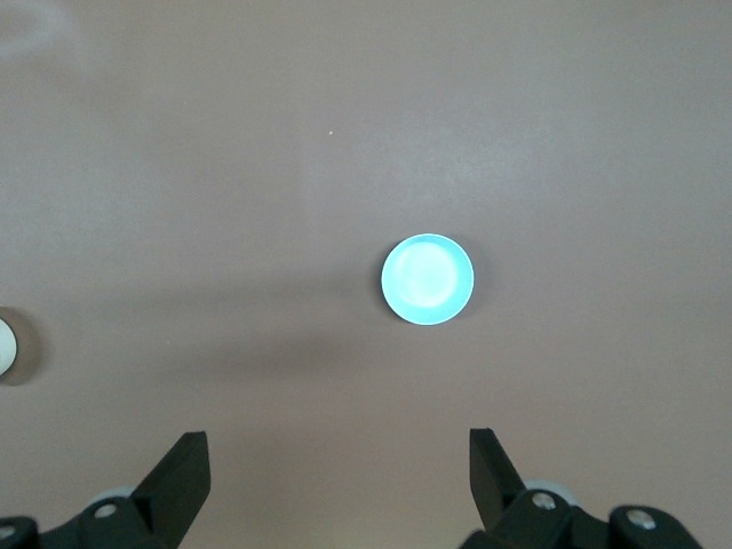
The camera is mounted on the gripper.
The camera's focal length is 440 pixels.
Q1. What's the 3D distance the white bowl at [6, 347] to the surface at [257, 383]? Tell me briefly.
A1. It's about 0.350 m.

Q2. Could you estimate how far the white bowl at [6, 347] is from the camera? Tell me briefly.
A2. Estimated at 0.612 m.

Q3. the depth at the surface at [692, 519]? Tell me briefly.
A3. Depth: 0.658 m.

